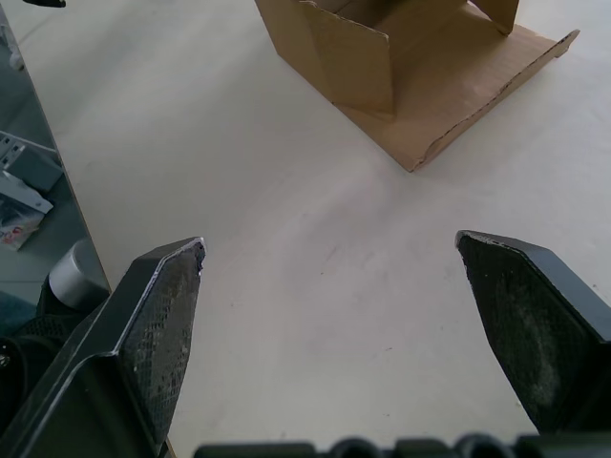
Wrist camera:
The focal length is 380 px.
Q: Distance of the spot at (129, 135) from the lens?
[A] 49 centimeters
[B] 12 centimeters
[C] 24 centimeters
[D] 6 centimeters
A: [C] 24 centimeters
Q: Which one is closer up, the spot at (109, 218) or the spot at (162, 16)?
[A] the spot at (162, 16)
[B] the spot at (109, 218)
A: [B] the spot at (109, 218)
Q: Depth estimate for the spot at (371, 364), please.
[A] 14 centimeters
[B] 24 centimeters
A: [A] 14 centimeters
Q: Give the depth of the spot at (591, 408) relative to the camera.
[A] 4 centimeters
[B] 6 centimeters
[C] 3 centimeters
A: [B] 6 centimeters
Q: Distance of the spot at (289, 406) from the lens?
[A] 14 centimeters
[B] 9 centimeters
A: [A] 14 centimeters
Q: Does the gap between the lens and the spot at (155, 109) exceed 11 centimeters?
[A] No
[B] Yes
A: [B] Yes
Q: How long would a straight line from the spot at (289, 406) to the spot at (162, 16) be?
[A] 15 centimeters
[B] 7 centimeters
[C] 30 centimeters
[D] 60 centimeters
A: [C] 30 centimeters
